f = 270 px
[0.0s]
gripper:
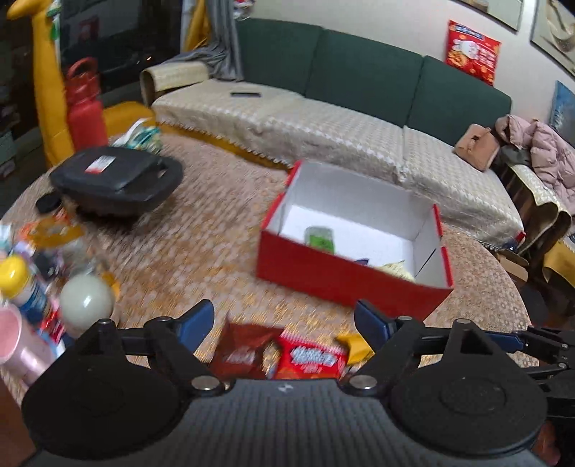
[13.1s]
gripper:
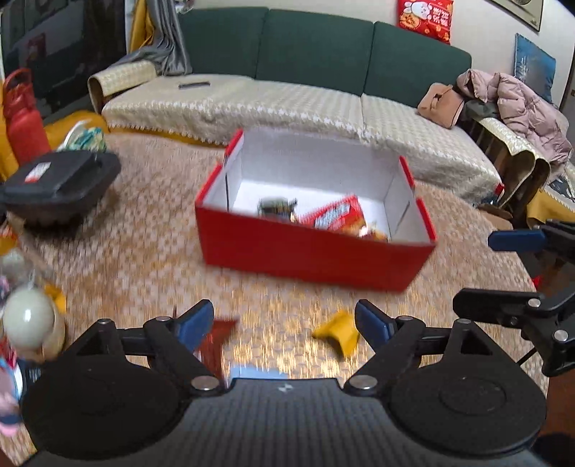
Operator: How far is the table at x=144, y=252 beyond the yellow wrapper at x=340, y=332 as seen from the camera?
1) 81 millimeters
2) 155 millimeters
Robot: 1) 81 millimeters
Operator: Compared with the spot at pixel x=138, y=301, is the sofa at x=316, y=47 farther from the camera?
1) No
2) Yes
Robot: 2) Yes
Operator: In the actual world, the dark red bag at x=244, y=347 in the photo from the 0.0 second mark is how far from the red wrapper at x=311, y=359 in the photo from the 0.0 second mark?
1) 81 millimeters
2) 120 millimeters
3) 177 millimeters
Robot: 1) 81 millimeters
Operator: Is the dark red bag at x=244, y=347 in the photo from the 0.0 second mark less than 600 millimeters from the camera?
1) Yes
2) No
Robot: 1) Yes
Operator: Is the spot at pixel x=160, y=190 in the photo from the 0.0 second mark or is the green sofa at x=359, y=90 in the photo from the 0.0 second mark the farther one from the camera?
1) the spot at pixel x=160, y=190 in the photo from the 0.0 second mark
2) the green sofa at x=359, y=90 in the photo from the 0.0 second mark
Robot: 2) the green sofa at x=359, y=90 in the photo from the 0.0 second mark
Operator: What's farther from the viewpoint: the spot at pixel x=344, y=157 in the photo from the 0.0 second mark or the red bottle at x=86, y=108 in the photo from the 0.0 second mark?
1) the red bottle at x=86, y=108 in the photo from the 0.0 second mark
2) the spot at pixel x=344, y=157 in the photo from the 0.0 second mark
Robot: 2) the spot at pixel x=344, y=157 in the photo from the 0.0 second mark
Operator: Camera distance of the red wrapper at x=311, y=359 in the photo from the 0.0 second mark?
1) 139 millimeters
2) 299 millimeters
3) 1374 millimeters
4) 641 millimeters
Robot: 2) 299 millimeters
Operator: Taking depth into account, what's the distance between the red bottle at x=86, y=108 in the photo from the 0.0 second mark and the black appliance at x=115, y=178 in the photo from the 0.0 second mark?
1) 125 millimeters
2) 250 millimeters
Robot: 2) 250 millimeters
